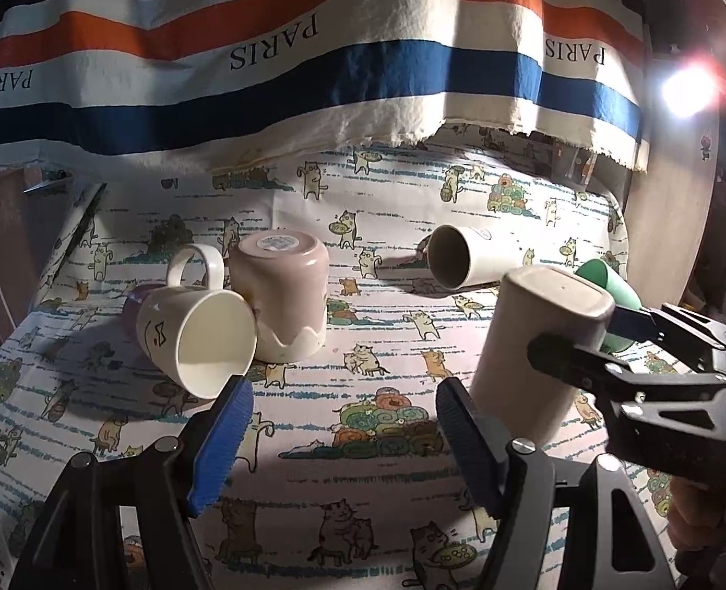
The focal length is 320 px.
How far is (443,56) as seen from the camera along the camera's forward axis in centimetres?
29.3

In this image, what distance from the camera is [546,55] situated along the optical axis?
35.4 cm

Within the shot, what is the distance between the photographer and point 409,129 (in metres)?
0.30

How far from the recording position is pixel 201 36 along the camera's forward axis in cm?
26.4

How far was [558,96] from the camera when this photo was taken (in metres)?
0.38

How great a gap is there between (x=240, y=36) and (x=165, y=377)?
393 millimetres

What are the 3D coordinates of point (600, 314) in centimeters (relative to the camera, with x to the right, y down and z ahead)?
(12.1, 1.0, 13.0)

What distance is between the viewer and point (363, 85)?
10.50 inches

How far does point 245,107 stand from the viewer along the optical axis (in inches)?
11.80

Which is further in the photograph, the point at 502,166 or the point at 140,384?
the point at 502,166

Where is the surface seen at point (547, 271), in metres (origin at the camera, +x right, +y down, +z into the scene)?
(0.114, -0.014, 0.173)

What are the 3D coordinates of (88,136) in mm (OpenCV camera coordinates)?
(-321, -192, 239)

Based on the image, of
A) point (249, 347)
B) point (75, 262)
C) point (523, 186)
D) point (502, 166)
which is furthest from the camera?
point (502, 166)

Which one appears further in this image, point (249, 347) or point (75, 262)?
point (75, 262)

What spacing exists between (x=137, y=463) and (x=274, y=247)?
0.659 ft

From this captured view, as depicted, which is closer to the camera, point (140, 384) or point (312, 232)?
point (140, 384)

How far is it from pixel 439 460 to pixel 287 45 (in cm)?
42.1

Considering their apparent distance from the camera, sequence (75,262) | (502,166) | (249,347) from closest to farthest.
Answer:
(249,347), (75,262), (502,166)

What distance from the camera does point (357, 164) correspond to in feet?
1.32

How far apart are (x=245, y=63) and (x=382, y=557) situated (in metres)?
0.47

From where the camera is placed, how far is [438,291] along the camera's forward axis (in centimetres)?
40.0

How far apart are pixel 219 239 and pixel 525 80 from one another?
46.0 cm

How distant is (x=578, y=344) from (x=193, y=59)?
468 mm
